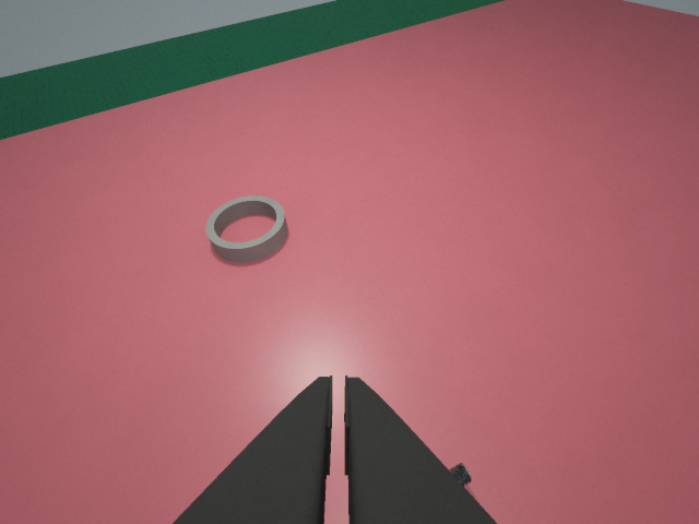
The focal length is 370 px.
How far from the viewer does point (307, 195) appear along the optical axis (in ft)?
1.684

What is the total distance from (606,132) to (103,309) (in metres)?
0.741

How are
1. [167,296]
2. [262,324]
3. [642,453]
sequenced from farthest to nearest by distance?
[167,296] > [262,324] > [642,453]

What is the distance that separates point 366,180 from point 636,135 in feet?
1.403

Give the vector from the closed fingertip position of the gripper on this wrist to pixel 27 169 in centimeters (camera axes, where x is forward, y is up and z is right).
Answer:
(46.8, 19.6, -51.7)

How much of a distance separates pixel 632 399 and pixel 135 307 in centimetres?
48.3

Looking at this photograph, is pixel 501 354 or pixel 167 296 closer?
pixel 501 354

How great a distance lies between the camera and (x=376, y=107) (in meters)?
0.675

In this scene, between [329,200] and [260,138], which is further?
[260,138]

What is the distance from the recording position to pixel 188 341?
1.209 feet

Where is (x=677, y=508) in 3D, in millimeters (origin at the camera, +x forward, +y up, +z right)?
(258, -173, 230)

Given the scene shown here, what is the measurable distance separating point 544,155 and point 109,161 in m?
0.683

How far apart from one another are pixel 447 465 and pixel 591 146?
51.7 cm

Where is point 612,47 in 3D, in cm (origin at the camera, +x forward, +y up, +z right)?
(80.1, 46.7, 57.1)

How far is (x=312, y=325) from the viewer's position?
373 millimetres

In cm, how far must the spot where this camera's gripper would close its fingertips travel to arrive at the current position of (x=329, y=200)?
39.8

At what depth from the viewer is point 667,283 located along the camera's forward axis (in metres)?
0.384

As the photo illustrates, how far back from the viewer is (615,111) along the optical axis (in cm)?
62.0

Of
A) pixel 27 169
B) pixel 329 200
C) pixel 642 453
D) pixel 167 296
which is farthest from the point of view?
pixel 27 169

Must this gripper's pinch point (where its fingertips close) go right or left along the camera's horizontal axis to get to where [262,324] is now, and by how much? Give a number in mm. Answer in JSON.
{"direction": "left", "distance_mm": 85}

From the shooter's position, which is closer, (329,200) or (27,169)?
(329,200)

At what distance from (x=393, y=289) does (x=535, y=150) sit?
1.139 feet

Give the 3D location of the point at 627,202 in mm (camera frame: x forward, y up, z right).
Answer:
(470, 76, 355)

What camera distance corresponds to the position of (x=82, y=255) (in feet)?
1.501

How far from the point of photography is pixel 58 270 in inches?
17.45

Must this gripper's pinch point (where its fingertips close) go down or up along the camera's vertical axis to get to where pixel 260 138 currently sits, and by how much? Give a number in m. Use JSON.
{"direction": "up", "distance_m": 0.257}

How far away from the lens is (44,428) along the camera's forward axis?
0.318 meters
